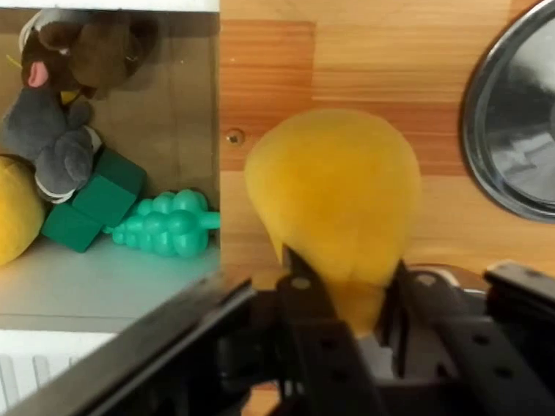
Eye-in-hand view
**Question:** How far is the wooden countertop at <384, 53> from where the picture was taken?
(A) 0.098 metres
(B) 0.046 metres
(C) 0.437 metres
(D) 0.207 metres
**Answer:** D

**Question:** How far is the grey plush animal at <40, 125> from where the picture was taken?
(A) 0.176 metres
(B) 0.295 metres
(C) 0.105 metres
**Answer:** B

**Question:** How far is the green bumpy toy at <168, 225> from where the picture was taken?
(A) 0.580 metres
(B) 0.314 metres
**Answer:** B

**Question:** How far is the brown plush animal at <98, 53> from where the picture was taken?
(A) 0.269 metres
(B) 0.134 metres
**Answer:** A

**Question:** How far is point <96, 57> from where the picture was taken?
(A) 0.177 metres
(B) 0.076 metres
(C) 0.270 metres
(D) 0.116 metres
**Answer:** C

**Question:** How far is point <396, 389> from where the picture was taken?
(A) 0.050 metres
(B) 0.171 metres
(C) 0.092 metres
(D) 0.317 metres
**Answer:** C

